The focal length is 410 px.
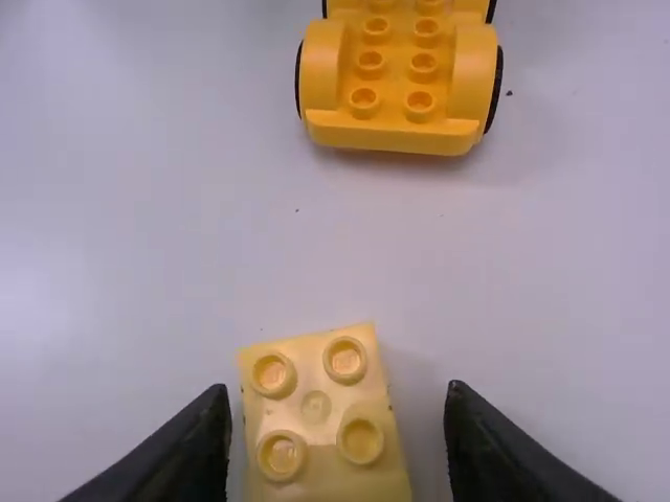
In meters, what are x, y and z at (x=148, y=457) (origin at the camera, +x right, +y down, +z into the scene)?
(-0.029, 0.031, 0.062)

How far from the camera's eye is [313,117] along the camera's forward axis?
0.12 m

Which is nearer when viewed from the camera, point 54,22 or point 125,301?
point 125,301

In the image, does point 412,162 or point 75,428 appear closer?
point 75,428

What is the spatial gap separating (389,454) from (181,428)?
0.134ft

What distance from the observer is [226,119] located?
15.3 cm

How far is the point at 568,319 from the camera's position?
0.362 feet

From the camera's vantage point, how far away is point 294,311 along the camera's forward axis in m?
0.12

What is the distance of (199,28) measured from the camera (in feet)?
0.58

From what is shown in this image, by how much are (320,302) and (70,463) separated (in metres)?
0.08

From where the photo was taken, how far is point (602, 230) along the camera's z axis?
0.12m

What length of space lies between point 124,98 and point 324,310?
0.12 m

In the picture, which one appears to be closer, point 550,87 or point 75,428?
point 75,428

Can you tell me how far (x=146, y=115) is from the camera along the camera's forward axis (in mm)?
158

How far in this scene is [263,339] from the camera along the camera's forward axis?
4.56 inches

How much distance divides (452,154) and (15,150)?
163 mm

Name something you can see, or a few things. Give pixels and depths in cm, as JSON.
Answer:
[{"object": "block", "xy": [316, 409], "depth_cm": 8.7}]

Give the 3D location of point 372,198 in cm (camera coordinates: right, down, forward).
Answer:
(1.2, -1.9, 13.2)
